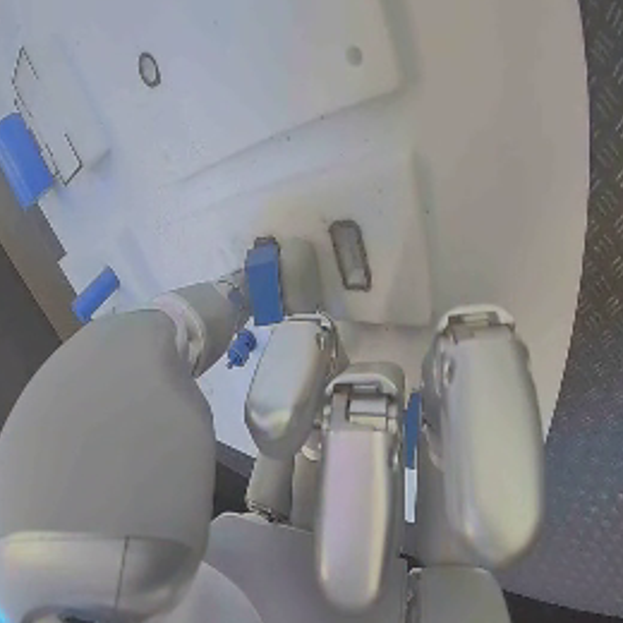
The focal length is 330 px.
> please estimate depth for the surface at (219, 37)
Measure in centimeters. Just the number.
9
> Measured from the camera, is the surface at (190, 159) farther than the surface at (422, 259)?
Yes.
> which of the surface at (17, 372) and the surface at (295, 271) does the camera see from farther away
surface at (17, 372)
